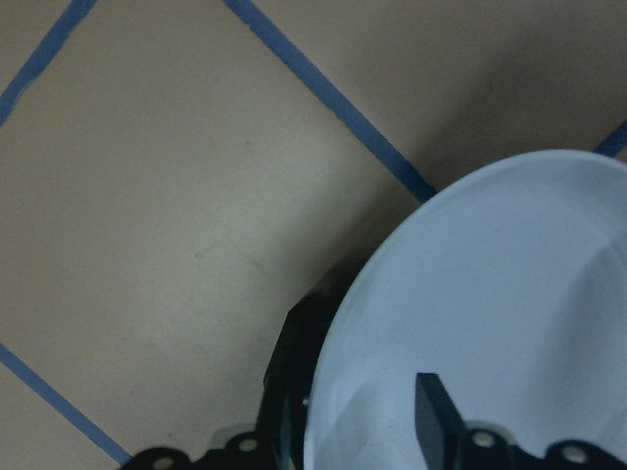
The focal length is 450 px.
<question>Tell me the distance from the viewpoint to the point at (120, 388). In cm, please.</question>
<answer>26.4 centimeters</answer>
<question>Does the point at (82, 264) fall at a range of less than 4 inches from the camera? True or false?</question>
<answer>false</answer>
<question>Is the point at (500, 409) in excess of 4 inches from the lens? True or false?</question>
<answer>true</answer>
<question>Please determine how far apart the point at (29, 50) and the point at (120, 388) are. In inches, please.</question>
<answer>7.4 inches</answer>
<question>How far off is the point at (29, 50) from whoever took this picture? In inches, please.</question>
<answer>9.1 inches</answer>
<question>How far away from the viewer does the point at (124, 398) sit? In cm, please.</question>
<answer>26.5 centimeters</answer>
